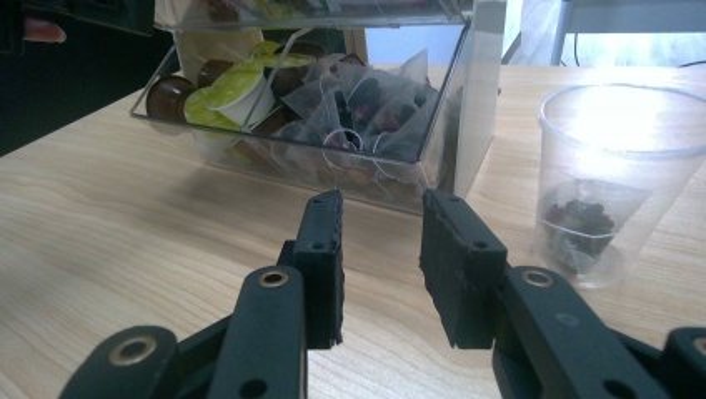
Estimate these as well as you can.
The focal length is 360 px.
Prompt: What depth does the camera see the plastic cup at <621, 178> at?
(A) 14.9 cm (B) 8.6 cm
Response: A

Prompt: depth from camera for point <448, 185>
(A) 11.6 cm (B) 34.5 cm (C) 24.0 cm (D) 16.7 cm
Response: C

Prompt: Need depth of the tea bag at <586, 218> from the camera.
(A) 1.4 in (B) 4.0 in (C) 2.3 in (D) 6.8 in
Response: D

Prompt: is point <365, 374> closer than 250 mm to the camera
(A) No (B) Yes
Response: B

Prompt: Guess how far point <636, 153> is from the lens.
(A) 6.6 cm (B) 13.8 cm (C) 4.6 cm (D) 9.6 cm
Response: B

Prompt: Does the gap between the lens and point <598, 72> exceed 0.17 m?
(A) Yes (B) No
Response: A

